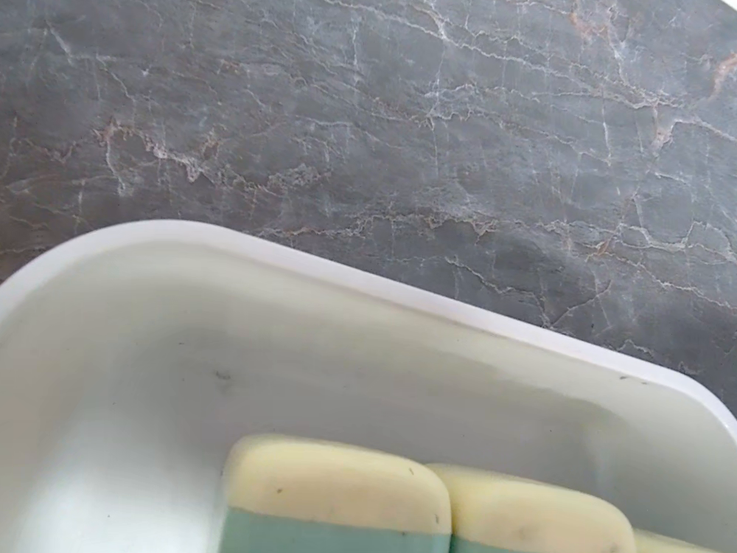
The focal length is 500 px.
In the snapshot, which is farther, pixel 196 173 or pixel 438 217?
pixel 438 217

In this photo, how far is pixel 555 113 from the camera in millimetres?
261

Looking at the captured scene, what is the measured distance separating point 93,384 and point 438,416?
12.6 cm

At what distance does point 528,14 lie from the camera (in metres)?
0.272

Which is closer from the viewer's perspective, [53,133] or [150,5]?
[53,133]

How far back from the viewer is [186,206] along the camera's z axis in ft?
0.638

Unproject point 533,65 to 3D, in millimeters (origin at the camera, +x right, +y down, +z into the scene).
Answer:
(85, -100, 264)

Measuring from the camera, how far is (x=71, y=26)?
7.86 inches

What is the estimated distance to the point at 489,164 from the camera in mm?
242

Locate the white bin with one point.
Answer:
(113, 299)

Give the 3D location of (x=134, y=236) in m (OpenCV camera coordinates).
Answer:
(-0.056, -0.008, 0.123)

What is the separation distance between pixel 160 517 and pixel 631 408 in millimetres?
170

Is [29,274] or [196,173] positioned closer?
[29,274]

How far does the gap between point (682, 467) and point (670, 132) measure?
185 millimetres

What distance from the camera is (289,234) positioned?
0.203 metres

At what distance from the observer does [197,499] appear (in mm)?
166

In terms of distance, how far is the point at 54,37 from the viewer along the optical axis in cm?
19.7

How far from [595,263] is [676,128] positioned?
103 mm
